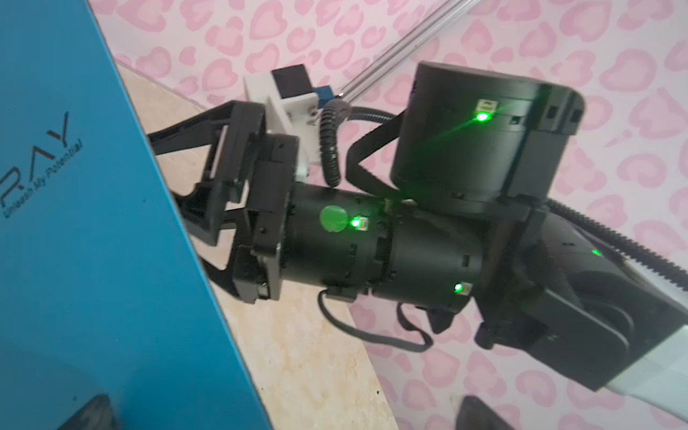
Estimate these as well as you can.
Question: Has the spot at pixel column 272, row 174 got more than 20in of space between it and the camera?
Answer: No.

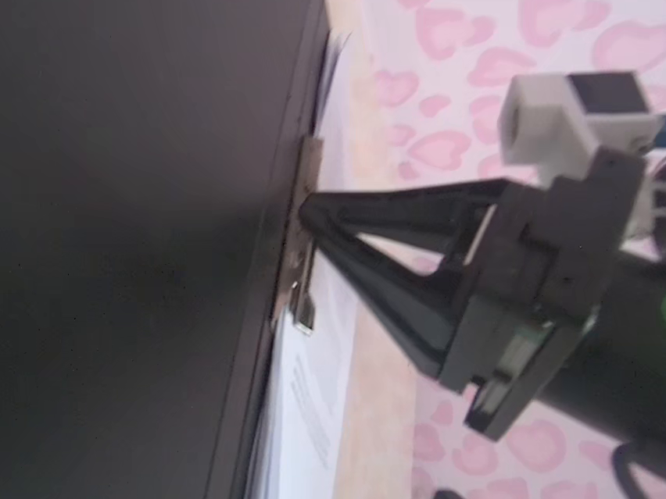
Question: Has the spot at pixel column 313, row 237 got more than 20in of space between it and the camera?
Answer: No.

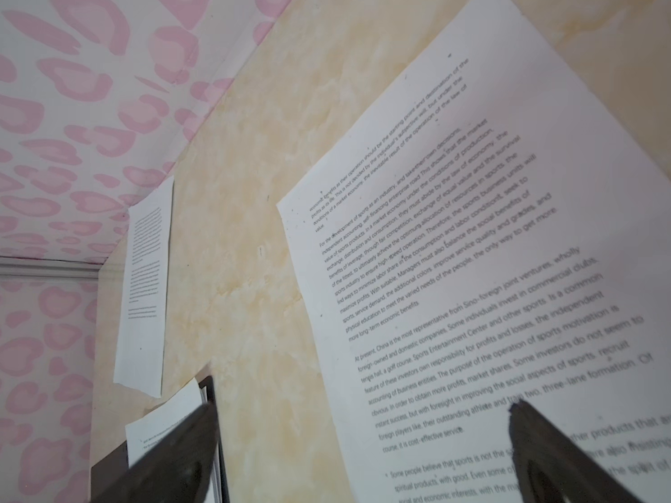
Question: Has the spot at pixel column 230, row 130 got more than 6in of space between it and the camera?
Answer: Yes.

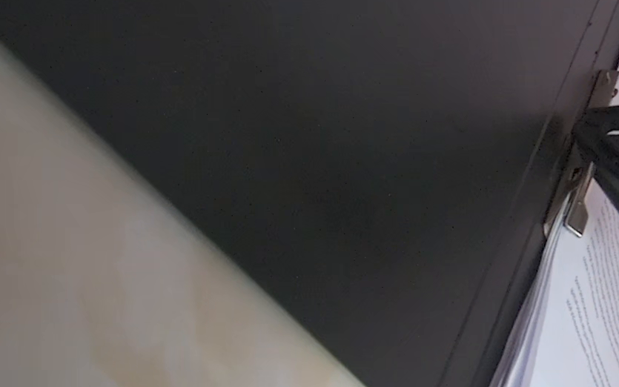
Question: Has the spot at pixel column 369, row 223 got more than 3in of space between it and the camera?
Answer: Yes.

